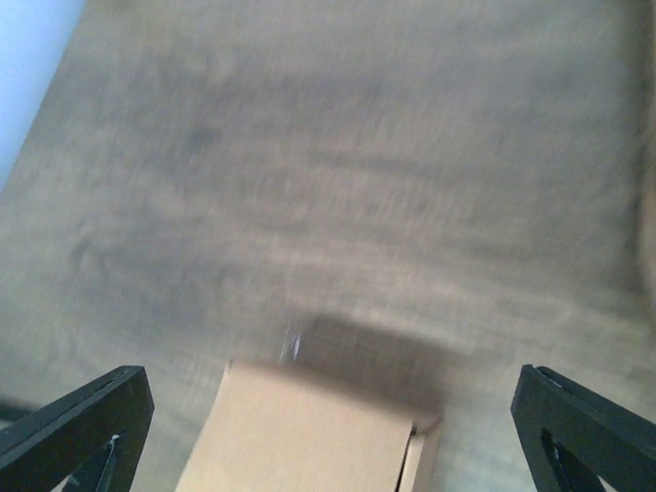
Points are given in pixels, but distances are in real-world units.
The distance from the spot at column 583, row 289 to the spot at column 612, row 97 is 117 millimeters.
The distance from the spot at column 59, row 387 to the spot at column 358, row 56 is 403 millimeters.
The distance from the spot at column 426, row 85 to the spot at column 265, row 108 is 144 millimeters.
Given the spot at column 59, row 387 and the spot at column 426, row 85, the farther one from the lens is the spot at column 59, row 387.
Weighing the spot at column 265, row 108 against the spot at column 612, row 97 for camera distance, the nearer is the spot at column 612, row 97.
Seen from the camera, the spot at column 640, row 130 lies at a depth of 223 millimeters.
